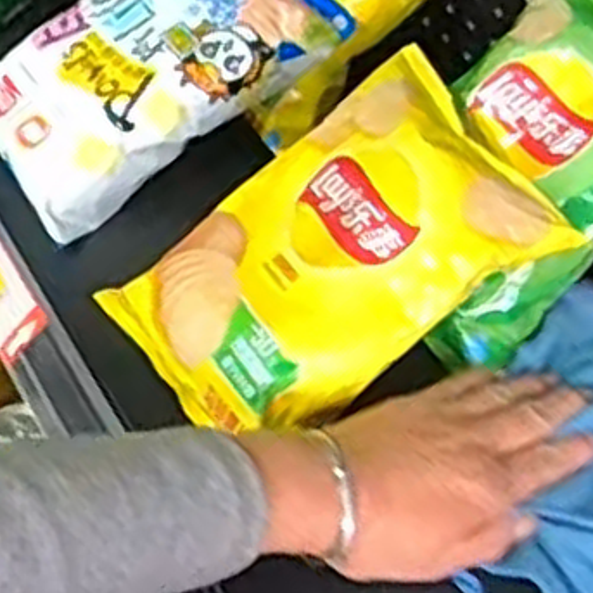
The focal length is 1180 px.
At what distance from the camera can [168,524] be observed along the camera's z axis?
0.458 metres

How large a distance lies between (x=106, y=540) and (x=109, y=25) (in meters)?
0.397

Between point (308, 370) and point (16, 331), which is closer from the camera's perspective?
point (308, 370)

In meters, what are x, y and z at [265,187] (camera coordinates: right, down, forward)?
(-0.017, -0.060, 0.649)

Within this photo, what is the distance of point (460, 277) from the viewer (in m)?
0.572

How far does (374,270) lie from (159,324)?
122 mm

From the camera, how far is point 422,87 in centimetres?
63.5

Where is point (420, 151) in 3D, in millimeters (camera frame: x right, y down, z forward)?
(64, -75, 605)

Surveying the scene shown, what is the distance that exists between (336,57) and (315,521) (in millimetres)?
332

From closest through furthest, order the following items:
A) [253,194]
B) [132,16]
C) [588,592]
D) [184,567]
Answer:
[184,567], [588,592], [253,194], [132,16]

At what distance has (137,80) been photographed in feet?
2.309

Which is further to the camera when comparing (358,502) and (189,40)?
(189,40)

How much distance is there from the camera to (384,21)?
744mm

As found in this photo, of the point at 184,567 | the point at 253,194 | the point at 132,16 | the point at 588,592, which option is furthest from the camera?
the point at 132,16

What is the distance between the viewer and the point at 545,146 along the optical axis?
63.8cm

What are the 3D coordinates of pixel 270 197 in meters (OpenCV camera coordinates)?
(-0.014, -0.054, 0.640)

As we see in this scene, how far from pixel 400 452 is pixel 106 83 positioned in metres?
0.305

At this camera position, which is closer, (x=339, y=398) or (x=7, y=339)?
(x=339, y=398)

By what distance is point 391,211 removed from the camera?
0.597 m

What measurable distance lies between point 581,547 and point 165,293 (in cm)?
24.9

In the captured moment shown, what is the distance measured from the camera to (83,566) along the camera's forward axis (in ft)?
1.433

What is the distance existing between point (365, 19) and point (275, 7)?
0.210 ft

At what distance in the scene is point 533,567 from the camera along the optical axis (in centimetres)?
54.7
